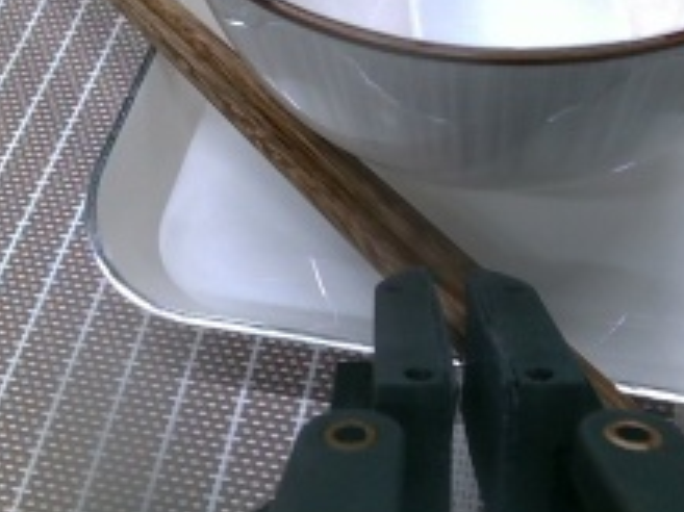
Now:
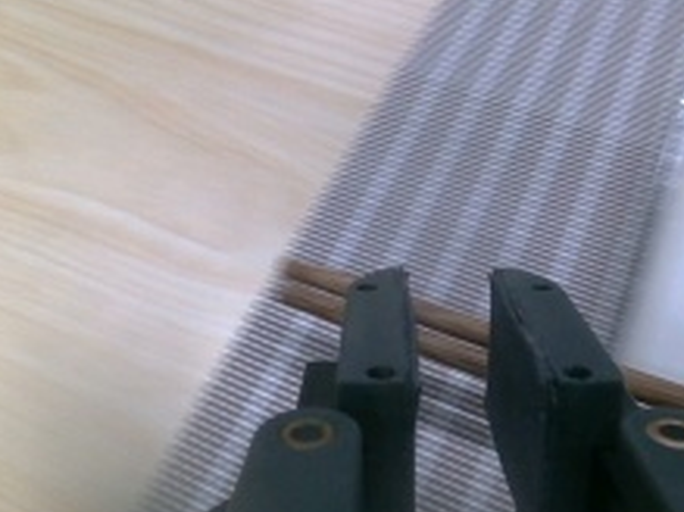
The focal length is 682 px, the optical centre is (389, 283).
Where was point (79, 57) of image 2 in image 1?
out of view
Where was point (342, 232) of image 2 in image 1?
out of view
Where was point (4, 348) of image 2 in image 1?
out of view
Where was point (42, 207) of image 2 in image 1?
out of view
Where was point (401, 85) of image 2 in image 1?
out of view
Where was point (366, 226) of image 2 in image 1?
out of view
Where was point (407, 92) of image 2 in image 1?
out of view
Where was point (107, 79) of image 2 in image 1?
out of view
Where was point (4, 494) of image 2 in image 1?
out of view
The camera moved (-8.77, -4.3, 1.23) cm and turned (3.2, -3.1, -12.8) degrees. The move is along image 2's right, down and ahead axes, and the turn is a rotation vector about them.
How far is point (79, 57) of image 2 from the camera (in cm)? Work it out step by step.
Same point in image 1: out of view, so can't triangulate
Depth by eye ≈ 20.6 cm
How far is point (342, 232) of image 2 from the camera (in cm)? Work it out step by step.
Same point in image 1: out of view, so can't triangulate
Depth by eye ≈ 17.1 cm
